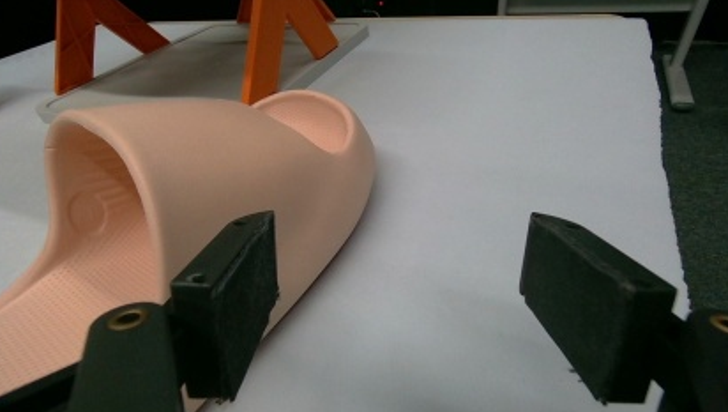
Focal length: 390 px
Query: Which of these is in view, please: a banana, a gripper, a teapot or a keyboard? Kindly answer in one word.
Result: Gripper
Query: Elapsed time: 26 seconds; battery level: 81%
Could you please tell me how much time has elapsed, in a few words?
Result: 26 seconds
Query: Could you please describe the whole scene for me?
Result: A pale peach slipper lies on the left side of a white-covered surface, with the two dark jaws of a gripper in the foreground. Behind it, orange angled supports stand on a flat grey base. A dark green floor is visible along the right edge.
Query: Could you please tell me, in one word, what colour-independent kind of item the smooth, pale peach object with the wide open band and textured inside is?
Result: Slipper
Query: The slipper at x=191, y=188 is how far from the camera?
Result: About 12.3 cm.
